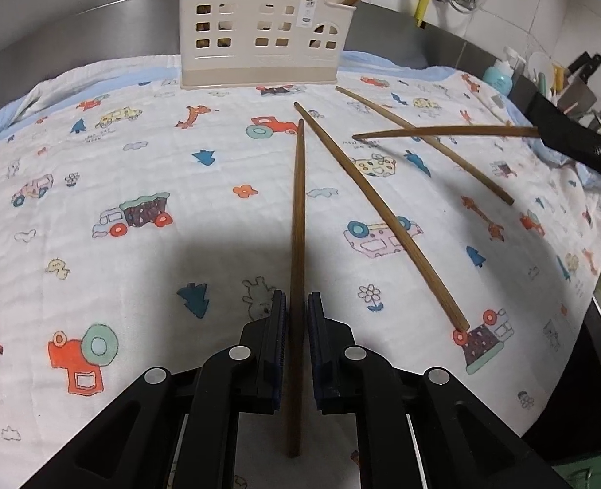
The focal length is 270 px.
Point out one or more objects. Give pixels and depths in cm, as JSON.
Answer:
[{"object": "cloth", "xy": [251, 229], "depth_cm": 15.2}]

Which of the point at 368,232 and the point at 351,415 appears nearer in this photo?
the point at 351,415

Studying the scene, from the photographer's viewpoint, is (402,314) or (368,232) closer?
(402,314)

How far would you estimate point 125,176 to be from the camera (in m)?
0.158

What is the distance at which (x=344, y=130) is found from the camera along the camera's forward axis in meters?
0.229

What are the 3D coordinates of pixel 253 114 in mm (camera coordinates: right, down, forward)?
(-42, -117, 224)

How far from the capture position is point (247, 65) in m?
0.242

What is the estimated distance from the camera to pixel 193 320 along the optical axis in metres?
0.117

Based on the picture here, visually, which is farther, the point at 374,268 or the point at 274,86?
the point at 274,86

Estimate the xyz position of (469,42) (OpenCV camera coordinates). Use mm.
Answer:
(417, -480, 428)

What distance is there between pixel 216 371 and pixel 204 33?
28.4cm

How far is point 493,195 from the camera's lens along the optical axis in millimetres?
222

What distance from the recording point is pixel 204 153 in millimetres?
183

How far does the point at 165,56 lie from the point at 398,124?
0.312 metres

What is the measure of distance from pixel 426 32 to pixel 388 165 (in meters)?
0.460

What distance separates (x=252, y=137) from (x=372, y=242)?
123 mm

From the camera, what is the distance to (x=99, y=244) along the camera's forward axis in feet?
0.416

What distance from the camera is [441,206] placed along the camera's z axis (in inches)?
7.57
